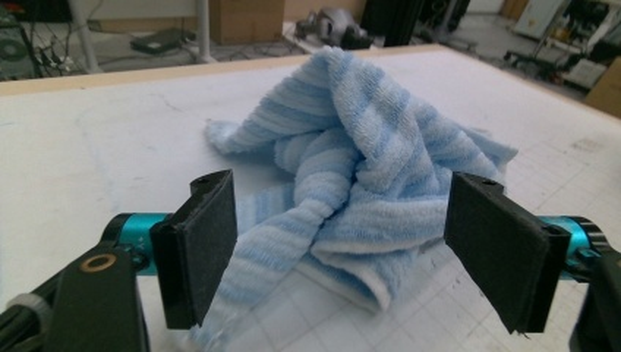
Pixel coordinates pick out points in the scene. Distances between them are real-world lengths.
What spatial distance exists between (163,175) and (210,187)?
14.6 centimetres

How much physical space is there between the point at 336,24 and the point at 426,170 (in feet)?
8.34

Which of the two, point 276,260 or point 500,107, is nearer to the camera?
point 276,260

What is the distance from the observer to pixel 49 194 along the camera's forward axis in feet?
0.62

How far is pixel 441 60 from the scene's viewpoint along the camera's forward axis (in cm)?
54.8

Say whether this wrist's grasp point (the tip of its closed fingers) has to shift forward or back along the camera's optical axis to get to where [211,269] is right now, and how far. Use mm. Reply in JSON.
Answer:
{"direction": "back", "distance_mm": 31}

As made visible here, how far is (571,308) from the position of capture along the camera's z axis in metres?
0.19

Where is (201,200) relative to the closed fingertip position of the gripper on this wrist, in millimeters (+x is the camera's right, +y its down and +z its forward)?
(-38, -1, -31)

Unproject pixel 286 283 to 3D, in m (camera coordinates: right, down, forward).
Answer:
(-0.013, 0.057, 0.169)

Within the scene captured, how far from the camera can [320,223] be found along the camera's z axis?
0.16 m

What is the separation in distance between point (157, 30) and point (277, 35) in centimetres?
87.1

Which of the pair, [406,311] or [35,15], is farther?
[35,15]

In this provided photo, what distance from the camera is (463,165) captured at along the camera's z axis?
0.20 meters

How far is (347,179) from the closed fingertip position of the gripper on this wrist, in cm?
5.9

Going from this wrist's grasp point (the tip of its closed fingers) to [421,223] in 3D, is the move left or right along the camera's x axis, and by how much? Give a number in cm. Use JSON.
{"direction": "right", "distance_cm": 4.5}

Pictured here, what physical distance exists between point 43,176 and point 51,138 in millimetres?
44

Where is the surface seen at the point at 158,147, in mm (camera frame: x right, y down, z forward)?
(-115, -22, 240)

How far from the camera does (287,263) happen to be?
15.5 centimetres

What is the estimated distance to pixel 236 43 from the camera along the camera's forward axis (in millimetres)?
2339

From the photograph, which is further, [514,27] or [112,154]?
[514,27]

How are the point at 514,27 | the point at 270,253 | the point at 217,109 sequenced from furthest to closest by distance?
the point at 514,27
the point at 217,109
the point at 270,253

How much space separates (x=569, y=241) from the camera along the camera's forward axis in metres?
0.06

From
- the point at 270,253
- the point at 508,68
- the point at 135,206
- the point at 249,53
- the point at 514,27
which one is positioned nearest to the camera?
the point at 270,253

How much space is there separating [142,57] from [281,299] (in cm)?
213.9

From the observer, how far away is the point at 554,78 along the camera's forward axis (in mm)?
2968

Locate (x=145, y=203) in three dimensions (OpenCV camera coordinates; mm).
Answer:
(-102, 17, 196)

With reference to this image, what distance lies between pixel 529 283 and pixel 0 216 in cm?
24.0
